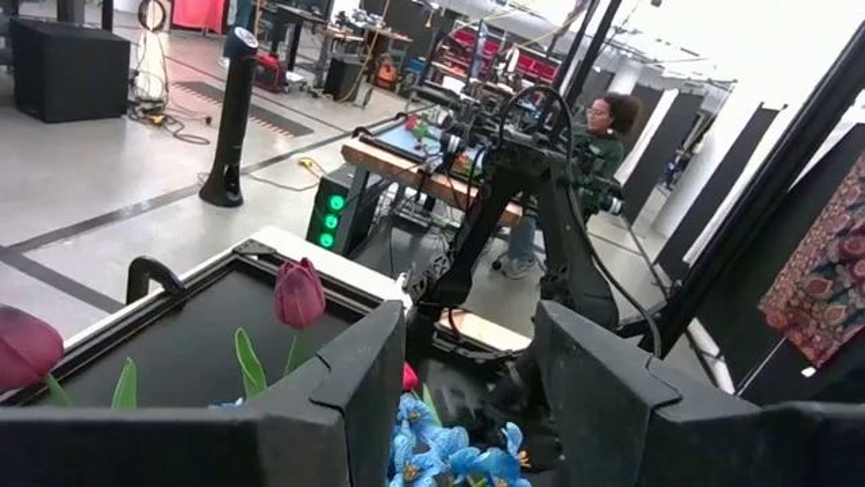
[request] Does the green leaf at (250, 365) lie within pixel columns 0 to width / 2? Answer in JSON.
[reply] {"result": "yes"}
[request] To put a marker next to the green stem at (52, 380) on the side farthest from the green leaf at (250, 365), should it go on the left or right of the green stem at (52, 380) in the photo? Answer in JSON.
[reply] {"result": "left"}
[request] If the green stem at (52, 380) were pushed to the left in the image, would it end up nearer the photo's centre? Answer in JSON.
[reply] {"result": "no"}
